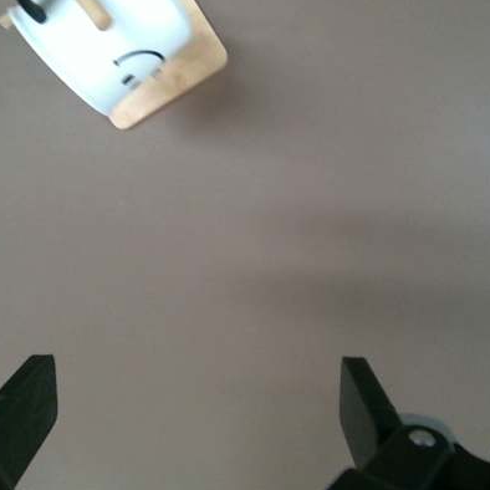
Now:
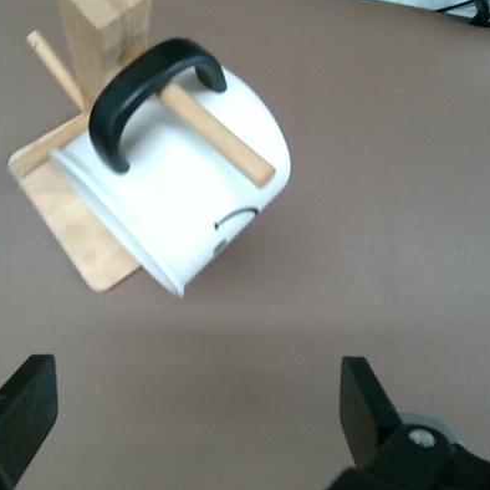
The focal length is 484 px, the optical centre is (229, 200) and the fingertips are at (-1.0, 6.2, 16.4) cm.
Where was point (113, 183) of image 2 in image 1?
[38, 31]
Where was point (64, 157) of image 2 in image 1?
[11, 12]
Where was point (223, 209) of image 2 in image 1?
[118, 50]
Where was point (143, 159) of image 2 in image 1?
[56, 11]
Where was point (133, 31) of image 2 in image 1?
out of view
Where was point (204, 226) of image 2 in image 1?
[104, 63]
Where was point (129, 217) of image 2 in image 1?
[50, 54]
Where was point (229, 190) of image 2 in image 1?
[120, 36]
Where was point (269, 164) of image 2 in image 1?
[105, 15]
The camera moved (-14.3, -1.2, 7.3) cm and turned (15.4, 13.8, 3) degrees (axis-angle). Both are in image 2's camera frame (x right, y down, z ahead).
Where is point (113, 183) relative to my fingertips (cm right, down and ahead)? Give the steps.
Match in image 1: (38, 31)
Lens distortion: small
With the camera's turn undone = (38, 31) rotated by (-15.4, -13.8, -3) degrees = (-104, 169)
Parallax in x = -104 - 113 = -217 px
Pixels from centre = -104 - 229 = -333 px
Depth = (focal length * move right - pixels from centre * move ahead) / parallax = (484 * (-14.3) - (-333) * 7.3) / (-217) = (-6921.2 - (-2430.9)) / (-217) = -4490.3 / (-217) = 20.7 cm
Right of the camera = (x - centre x) * depth / focal length = (113 - 229) * 20.7 / 484 = -5.0 cm
Down from the camera = (y - centre y) * depth / focal length = (183 - 200) * 20.7 / 484 = -0.7 cm
Offset = (right, down, depth) - fingertips = (-5.0, -0.7, 20.7) - (-1.0, 6.2, 16.4) = (-4.0, -6.9, 4.3) cm
Between the fingers? no
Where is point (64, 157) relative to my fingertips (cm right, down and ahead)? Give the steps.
Match in image 1: (11, 12)
Lens distortion: small
With the camera's turn undone = (11, 12) rotated by (-15.4, -13.8, -3) degrees = (-136, 150)
Parallax in x = -136 - 64 = -200 px
Pixels from centre = -136 - 229 = -365 px
Depth = (focal length * move right - pixels from centre * move ahead) / parallax = (484 * (-14.3) - (-365) * 7.3) / (-200) = (-6921.2 - (-2664.5)) / (-200) = -4256.7 / (-200) = 21.3 cm
Right of the camera = (x - centre x) * depth / focal length = (64 - 229) * 21.3 / 484 = -7.3 cm
Down from the camera = (y - centre y) * depth / focal length = (157 - 200) * 21.3 / 484 = -1.9 cm
Offset = (right, down, depth) - fingertips = (-7.3, -1.9, 21.3) - (-1.0, 6.2, 16.4) = (-6.3, -8.1, 4.9) cm
Between the fingers? no
